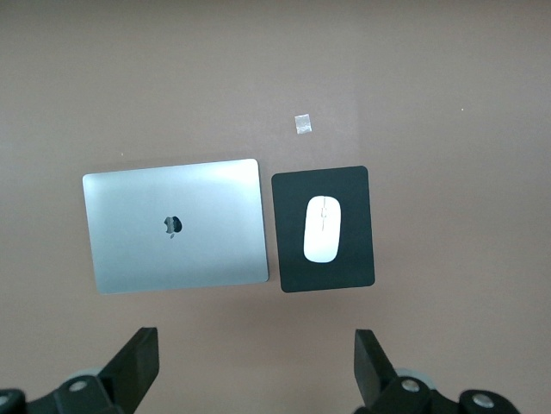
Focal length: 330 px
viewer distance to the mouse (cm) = 55
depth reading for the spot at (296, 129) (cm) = 56
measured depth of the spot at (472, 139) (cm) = 55
